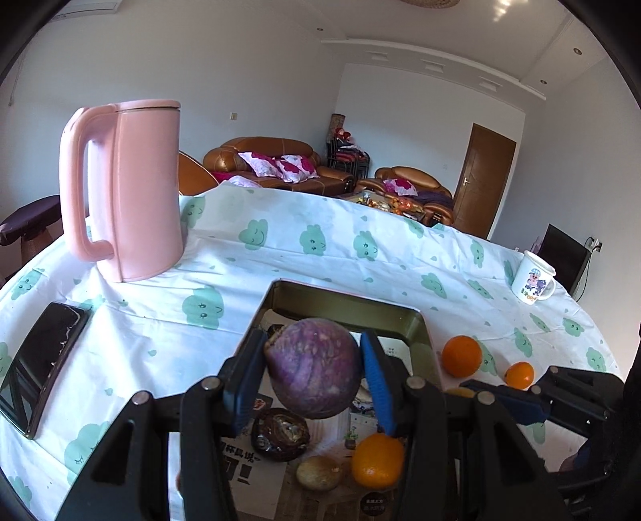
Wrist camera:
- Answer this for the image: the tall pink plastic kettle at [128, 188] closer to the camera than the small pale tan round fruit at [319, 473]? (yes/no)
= no
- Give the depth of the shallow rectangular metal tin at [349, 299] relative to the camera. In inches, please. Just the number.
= 9.1
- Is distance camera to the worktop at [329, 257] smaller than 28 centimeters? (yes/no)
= no
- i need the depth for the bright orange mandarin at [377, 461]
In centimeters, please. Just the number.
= 10.9
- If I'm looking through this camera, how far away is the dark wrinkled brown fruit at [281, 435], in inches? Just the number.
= 4.8
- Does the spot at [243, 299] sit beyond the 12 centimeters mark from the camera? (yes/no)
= yes
